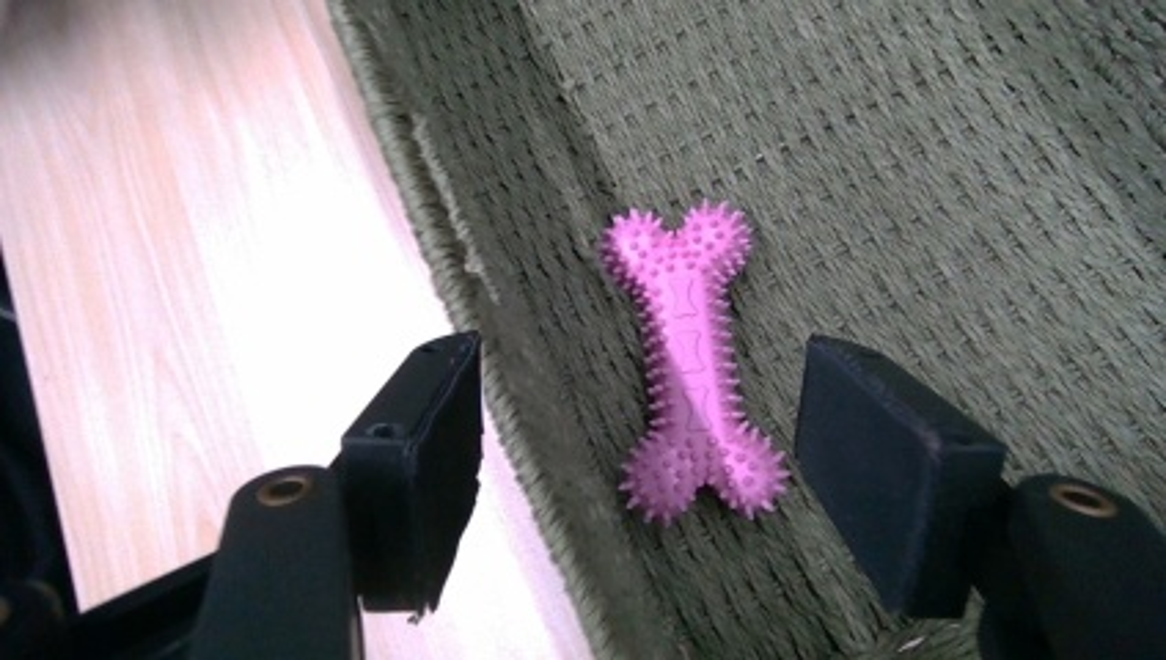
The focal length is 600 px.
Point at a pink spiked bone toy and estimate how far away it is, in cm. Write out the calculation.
Position in the image: (694, 361)
Endpoints: (686, 216), (704, 485)
Size in the image = √((704 − 686)² + (485 − 216)²) = 270 px
Physical size ≈ 10.0 cm
Depth = focal length × physical size / size in the image = 600 × 10.0 / 270 = 22.2 cm
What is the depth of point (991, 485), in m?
0.07
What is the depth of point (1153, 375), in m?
0.22
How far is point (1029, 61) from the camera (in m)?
0.25
